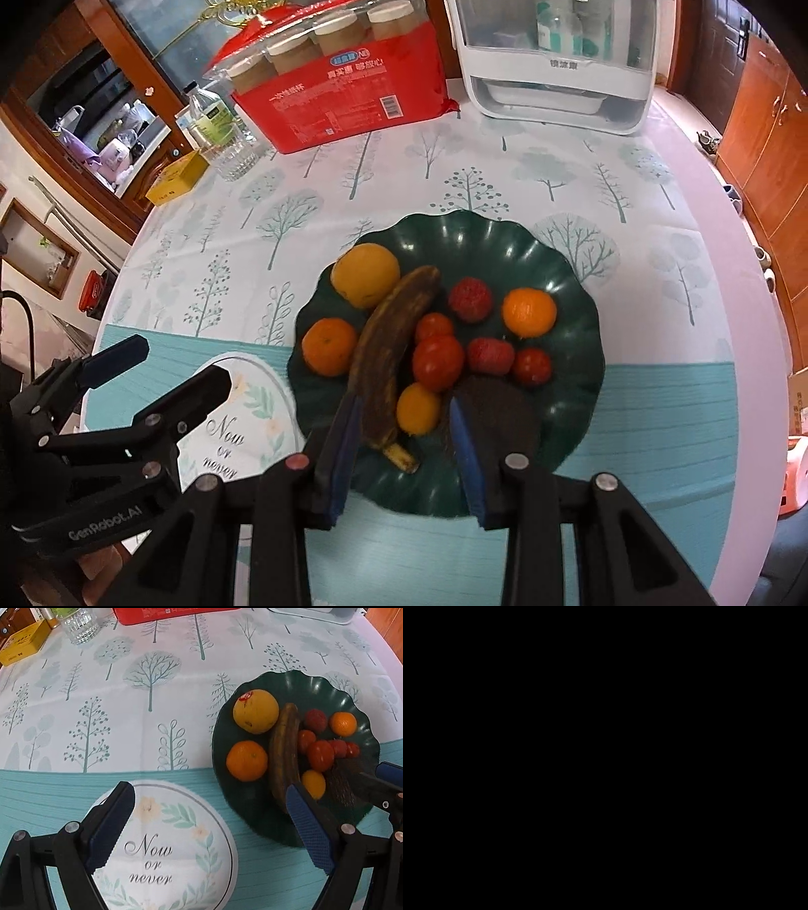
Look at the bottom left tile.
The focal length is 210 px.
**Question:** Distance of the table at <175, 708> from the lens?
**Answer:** 29.3 cm.

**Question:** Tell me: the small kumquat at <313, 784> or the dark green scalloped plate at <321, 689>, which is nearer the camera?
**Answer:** The small kumquat.

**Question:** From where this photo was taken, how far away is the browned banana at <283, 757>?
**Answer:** 21.4 cm.

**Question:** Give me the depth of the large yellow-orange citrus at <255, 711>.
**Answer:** 23.1 cm.

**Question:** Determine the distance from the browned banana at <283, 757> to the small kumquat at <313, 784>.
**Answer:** 4.8 cm.

